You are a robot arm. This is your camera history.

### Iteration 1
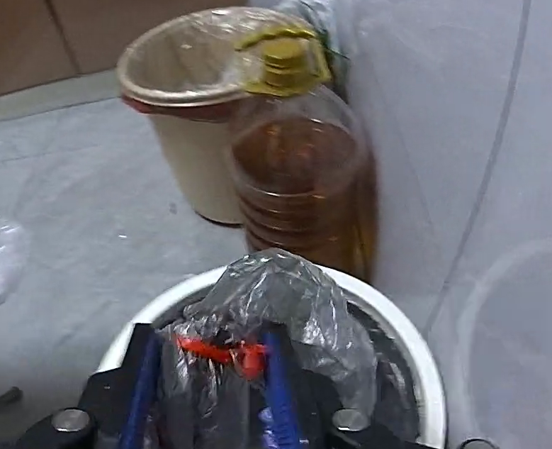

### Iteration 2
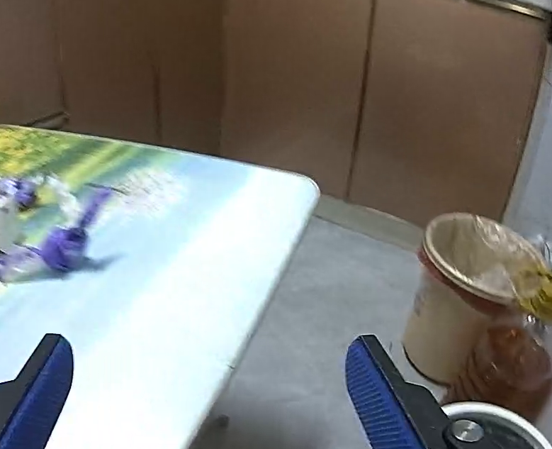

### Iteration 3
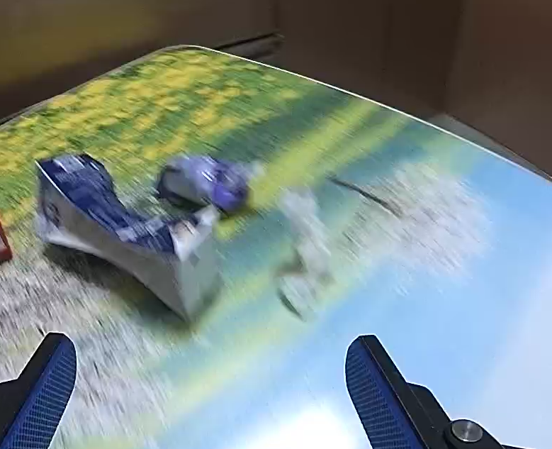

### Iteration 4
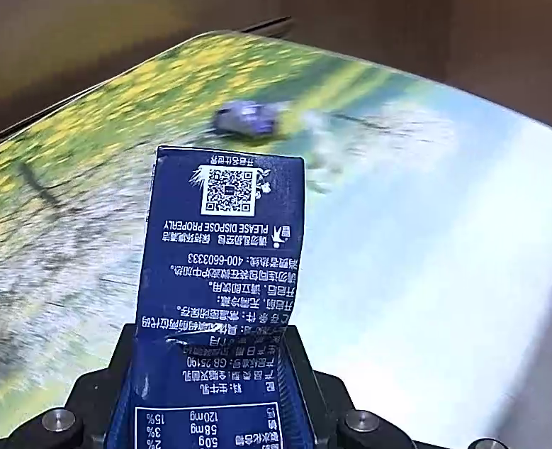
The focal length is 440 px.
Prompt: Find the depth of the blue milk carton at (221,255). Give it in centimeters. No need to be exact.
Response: 10

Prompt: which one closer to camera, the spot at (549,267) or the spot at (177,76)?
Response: spot at (549,267)

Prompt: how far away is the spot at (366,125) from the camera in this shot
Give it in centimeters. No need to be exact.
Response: 42

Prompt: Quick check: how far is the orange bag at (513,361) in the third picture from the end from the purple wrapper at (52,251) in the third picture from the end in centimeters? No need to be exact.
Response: 68

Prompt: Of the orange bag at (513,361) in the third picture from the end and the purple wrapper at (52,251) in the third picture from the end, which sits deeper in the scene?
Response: orange bag

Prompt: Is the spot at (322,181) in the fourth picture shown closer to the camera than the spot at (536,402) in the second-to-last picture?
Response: Nope

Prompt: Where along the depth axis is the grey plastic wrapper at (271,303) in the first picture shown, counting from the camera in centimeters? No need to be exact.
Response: 13

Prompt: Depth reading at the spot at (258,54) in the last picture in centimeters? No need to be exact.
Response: 56

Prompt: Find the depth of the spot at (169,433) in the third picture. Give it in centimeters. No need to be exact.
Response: 18

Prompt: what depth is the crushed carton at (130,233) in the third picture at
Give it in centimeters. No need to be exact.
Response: 22

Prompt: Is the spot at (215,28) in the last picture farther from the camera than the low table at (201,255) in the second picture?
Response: Yep

